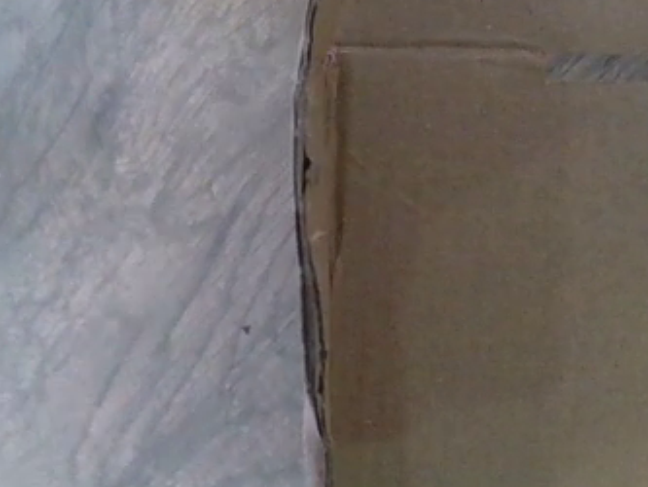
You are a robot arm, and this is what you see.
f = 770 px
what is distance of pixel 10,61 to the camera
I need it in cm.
38.4 cm
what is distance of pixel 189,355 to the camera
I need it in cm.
29.6 cm
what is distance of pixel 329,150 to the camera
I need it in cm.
13.6 cm
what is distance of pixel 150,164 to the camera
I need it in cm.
30.4 cm
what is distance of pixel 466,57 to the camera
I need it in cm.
14.4 cm
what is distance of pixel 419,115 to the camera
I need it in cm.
14.1 cm
